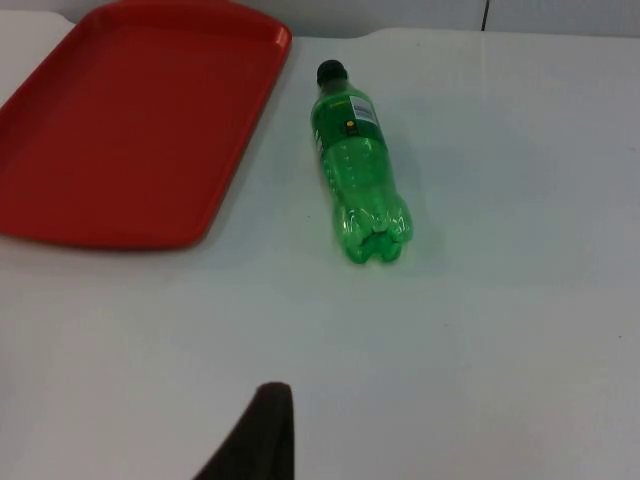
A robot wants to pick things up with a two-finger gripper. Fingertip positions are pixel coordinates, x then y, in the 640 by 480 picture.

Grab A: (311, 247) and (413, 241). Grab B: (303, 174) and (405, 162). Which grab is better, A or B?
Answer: B

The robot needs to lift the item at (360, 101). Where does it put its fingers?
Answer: [[305, 152], [391, 140]]

